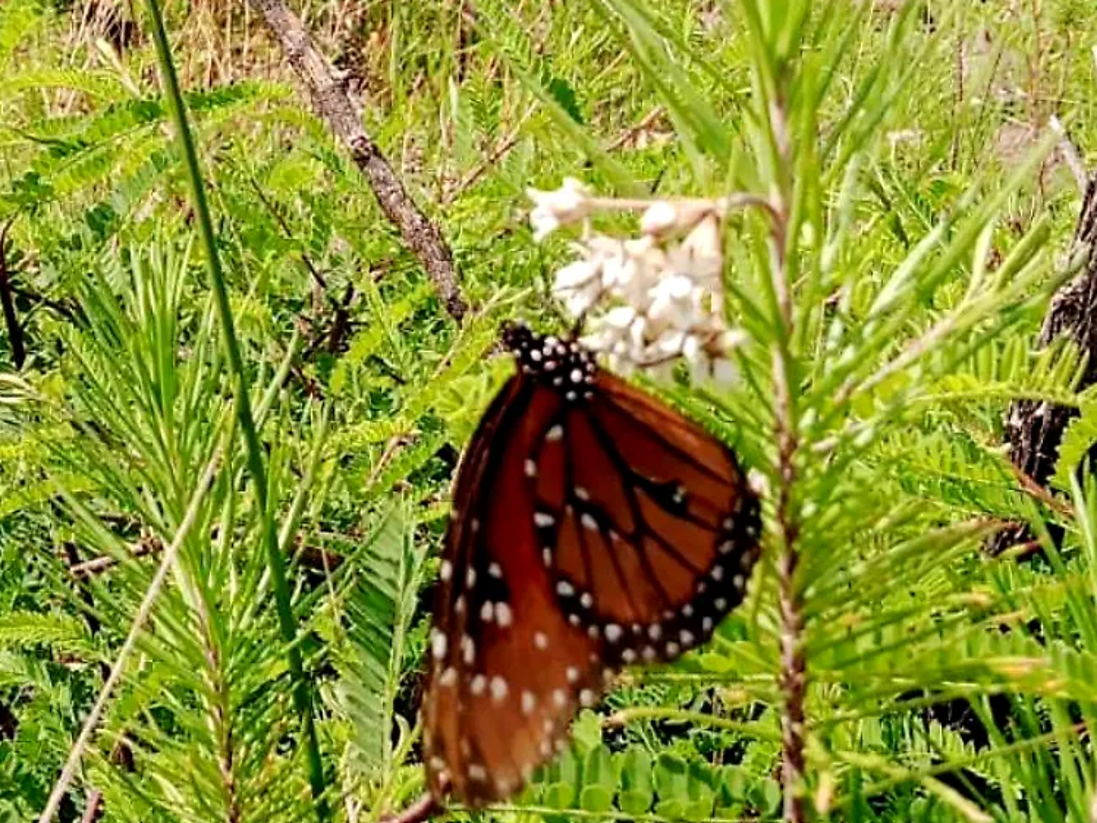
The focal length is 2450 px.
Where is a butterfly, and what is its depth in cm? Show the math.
Position in the image: (571, 564)
Edge pixels: (458, 800), (648, 398)
Size in the image = sqrt((648 - 458)^2 + (800 - 398)^2) = 445 px
True size: about 4.7 cm
Distance = focal length * true size / size in the image = 2450 * 4.7 / 445 = 25.9 cm
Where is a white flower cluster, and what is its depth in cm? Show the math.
Position in the image: (646, 280)
Edge pixels: (528, 191), (735, 373)
Size in the image = sqrt((735 - 528)^2 + (373 - 191)^2) = 276 px
True size: about 2.5 cm
Distance = focal length * true size / size in the image = 2450 * 2.5 / 276 = 22.2 cm
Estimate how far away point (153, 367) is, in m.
0.27
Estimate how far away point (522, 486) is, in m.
0.27
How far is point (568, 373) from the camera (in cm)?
26.8
